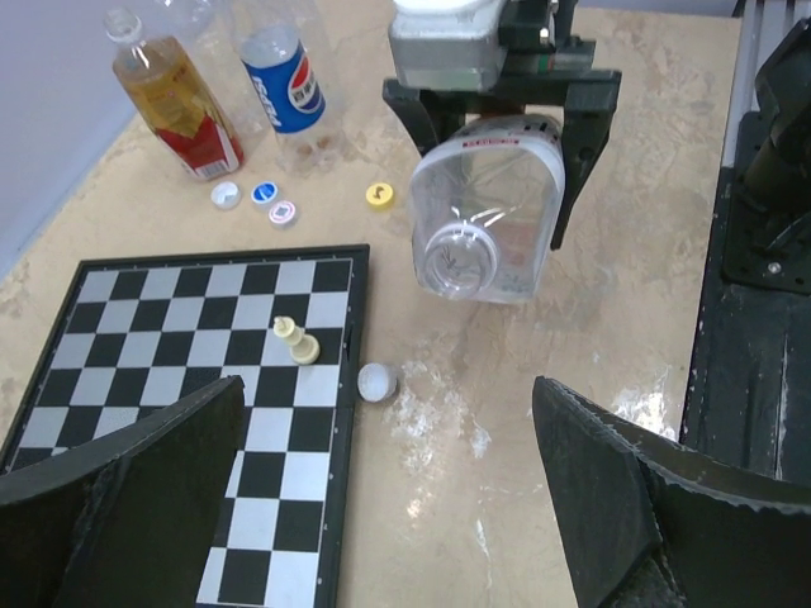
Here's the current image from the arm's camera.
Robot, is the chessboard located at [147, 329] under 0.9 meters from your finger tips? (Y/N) Y.
